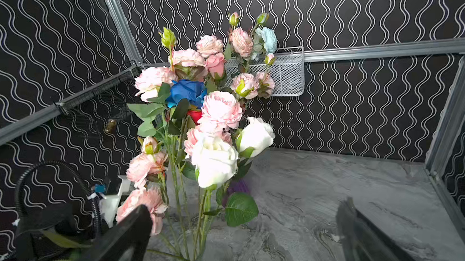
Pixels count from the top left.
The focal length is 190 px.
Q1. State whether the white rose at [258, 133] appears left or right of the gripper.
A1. right

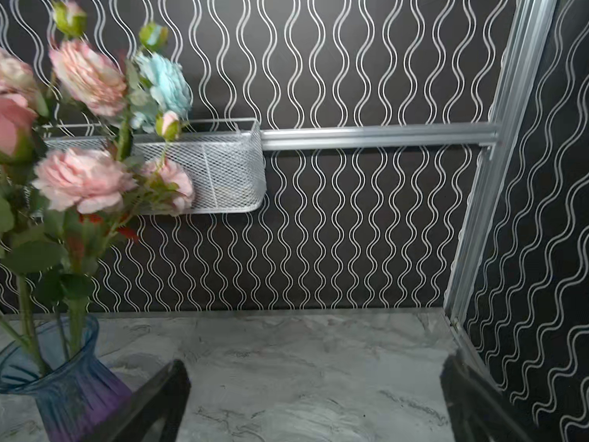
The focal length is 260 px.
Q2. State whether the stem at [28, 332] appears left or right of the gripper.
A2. left

